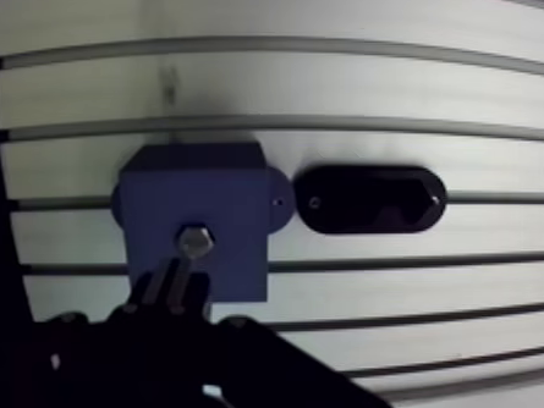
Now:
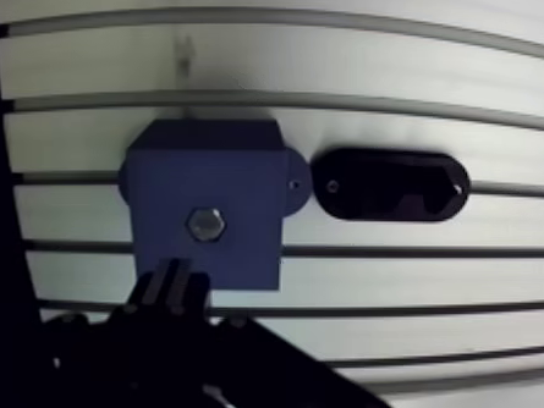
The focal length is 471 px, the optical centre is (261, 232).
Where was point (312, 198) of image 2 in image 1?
[295, 215]
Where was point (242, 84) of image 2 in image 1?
[226, 109]
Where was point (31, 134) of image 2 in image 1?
[26, 163]
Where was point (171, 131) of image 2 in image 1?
[160, 155]
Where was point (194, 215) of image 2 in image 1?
[184, 233]
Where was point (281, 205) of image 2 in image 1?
[266, 222]
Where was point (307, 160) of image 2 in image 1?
[289, 179]
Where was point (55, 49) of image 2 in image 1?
[48, 80]
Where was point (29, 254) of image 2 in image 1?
[27, 279]
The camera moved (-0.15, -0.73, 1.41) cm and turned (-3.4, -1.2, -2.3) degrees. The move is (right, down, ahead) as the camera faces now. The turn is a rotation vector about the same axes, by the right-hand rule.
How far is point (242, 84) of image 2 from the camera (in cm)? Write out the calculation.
In image 1: (226, 109)
Lens distortion: small
Without the rotation = (226, 109) rotated by (3.4, 1.2, 2.3) degrees = (241, 78)
Disparity in y = 78 − 84 = -6 px, too small to triangulate
Depth by eye ≈ 26.5 cm
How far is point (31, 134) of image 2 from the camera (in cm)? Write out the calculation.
In image 1: (26, 163)
Lens distortion: too large to triangulate
Depth by eye ≈ 27.3 cm
